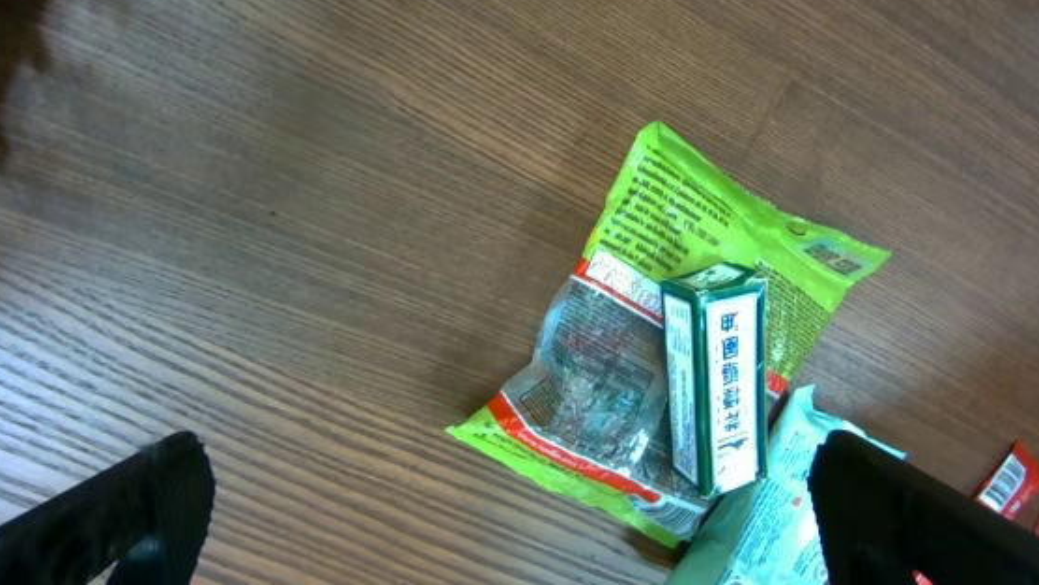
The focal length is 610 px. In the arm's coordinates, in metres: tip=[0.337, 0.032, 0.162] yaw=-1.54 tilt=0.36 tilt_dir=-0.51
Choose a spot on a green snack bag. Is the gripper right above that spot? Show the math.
Green snack bag: at (574, 425)
Where the gripper would land: (437, 269)
Offset right in the picture ≈ 0.054 m
Offset up in the picture ≈ -0.062 m
Picture right, in the arm's axes = (cos(yaw), sin(yaw)) = (cos(-1.54), sin(-1.54)) = (0.031, -1.000)
Picture up, in the arm's axes = (-sin(yaw), cos(yaw)) = (1.000, 0.031)
Move = offset right · picture right + offset up · picture up = 0.054 · (0.031, -1.000) + (-0.062) · (1.000, 0.031) = (-0.060, -0.056) m
Goal = tip + move = (0.337, 0.032) + (-0.060, -0.056) = (0.277, -0.024) m
Length of the move = √((-0.060)² + (-0.056)²) = 0.082 m
Lined up (within 0.02 m)? 0.082 ≥ 0.02, so no
